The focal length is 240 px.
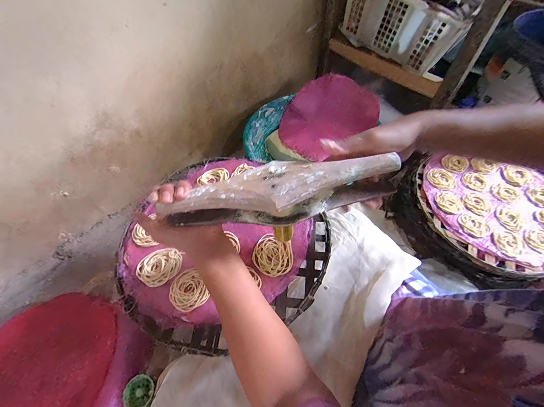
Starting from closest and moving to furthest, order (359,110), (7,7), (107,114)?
(7,7) < (107,114) < (359,110)

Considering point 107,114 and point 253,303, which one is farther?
point 107,114

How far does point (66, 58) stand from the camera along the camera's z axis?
494mm

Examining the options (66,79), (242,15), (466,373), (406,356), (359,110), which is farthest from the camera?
(359,110)

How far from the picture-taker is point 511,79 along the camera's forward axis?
64.2 cm

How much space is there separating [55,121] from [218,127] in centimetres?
44.6

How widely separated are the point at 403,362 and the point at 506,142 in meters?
0.310

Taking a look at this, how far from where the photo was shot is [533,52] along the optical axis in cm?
60.7

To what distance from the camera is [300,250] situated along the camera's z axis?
1.450 feet

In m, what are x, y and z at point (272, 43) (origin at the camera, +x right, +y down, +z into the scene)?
(0.001, -0.558, 0.837)

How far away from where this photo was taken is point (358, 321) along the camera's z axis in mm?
421

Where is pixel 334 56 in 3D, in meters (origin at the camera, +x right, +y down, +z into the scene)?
(0.244, -0.575, 0.934)

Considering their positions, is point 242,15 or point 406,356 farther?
point 242,15

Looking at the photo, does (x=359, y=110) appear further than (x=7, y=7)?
Yes

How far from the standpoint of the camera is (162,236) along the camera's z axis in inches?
13.05

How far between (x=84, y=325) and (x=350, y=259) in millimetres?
693

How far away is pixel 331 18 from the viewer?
82.7cm

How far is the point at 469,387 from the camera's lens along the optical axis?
224 millimetres

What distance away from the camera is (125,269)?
45.0 centimetres

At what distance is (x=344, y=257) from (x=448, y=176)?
0.437 metres

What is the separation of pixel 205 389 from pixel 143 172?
616 mm

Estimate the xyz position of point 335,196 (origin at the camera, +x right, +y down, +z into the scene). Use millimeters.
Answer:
(90, -10, 341)

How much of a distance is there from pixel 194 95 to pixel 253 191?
58.2cm
